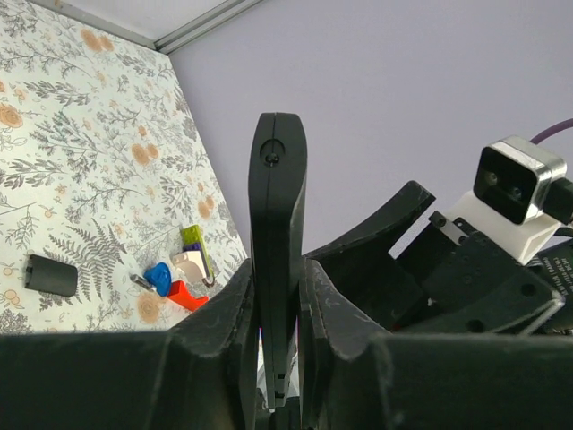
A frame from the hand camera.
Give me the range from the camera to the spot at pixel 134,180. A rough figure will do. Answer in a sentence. The camera sees the spot at pixel 134,180 at a depth of 627 millimeters.
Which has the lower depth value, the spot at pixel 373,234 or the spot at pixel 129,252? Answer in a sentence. Of the spot at pixel 373,234 and the spot at pixel 129,252, nearest the camera position is the spot at pixel 373,234.
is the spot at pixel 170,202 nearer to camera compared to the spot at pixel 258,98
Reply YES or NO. YES
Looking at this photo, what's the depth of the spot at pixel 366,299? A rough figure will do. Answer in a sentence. The photo places the spot at pixel 366,299 at a depth of 257 millimeters.
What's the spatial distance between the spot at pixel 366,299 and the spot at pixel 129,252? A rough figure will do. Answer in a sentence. The spot at pixel 129,252 lies at a distance from the spot at pixel 366,299 of about 414 millimeters.
